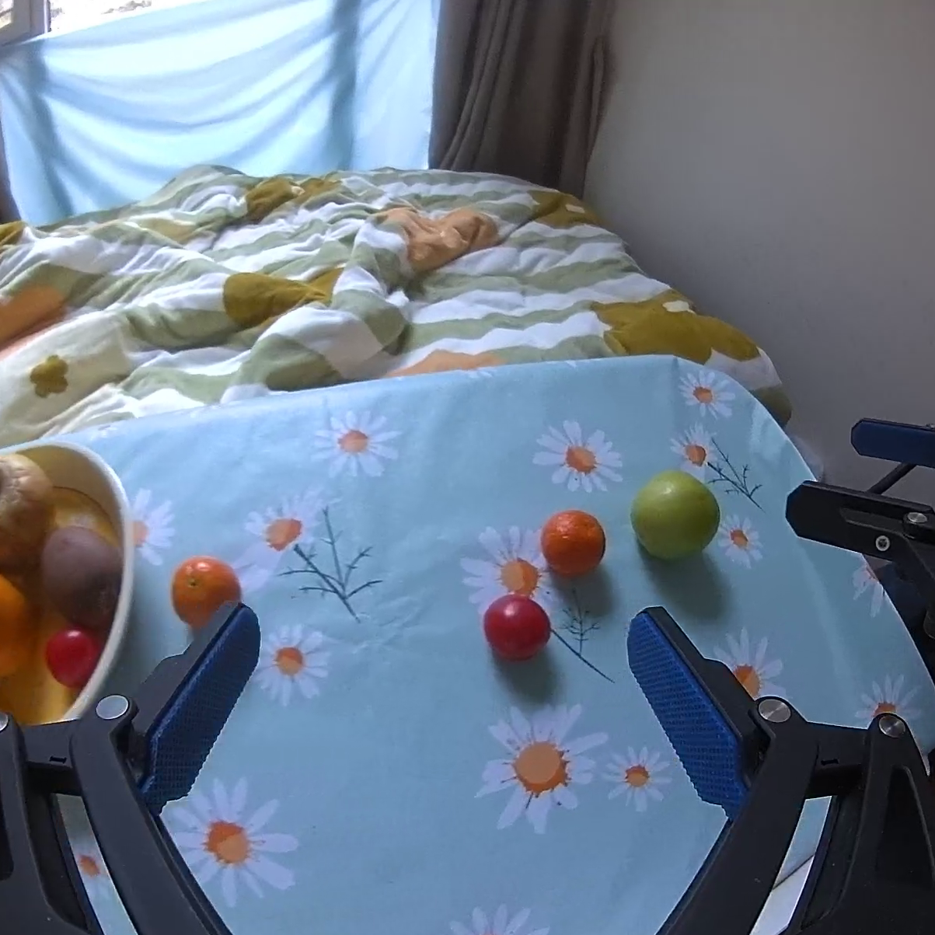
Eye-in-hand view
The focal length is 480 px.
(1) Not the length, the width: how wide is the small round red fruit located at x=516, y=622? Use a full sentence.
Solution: The small round red fruit located at x=516, y=622 is approximately 31 mm in width.
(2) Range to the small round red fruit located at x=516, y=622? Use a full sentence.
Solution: Measured from the camera, the small round red fruit located at x=516, y=622 is 216 mm away.
